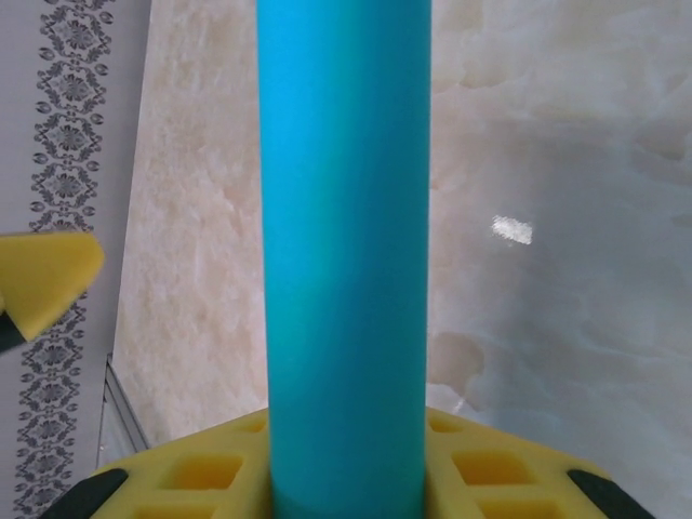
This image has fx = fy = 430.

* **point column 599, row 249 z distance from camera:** 13.6 centimetres
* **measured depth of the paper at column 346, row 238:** 5.0 centimetres
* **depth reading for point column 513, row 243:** 15.9 centimetres
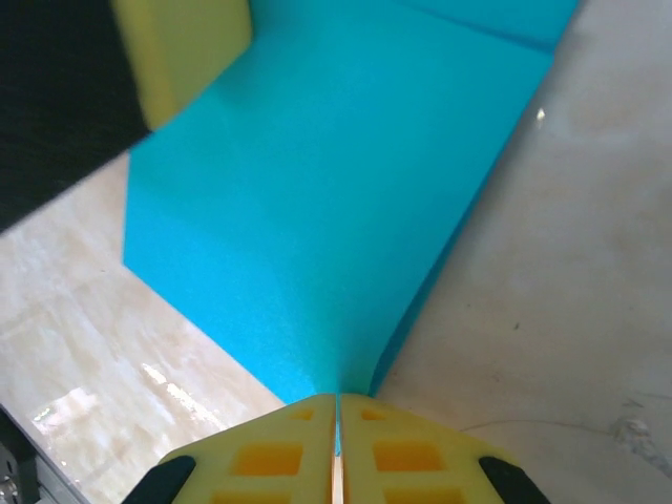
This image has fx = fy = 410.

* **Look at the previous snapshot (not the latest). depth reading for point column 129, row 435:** 51.4 centimetres
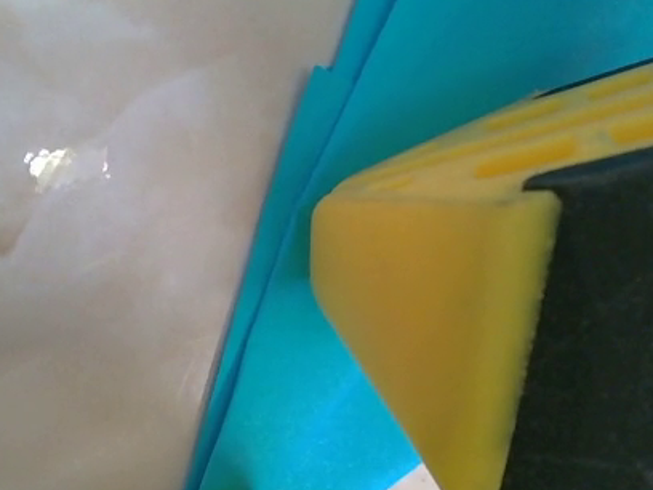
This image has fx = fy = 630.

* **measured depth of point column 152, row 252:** 7.9 centimetres
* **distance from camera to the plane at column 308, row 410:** 9.6 centimetres
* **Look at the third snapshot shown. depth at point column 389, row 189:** 7.6 centimetres
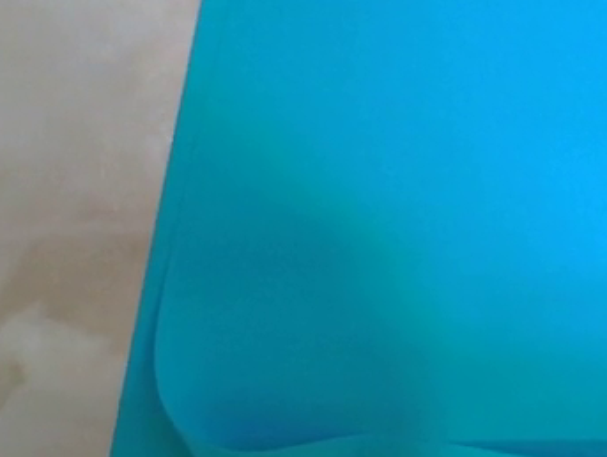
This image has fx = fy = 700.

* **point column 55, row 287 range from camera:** 7.6 centimetres
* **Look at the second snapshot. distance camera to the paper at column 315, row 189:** 8.9 centimetres
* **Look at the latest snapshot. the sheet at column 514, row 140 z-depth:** 9.3 centimetres
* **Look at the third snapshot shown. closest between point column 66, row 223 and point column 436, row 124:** point column 66, row 223
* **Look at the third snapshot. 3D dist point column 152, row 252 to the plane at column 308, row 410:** 3.5 centimetres
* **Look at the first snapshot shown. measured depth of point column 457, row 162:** 17.8 centimetres
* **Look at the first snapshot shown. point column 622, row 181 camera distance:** 13.2 centimetres
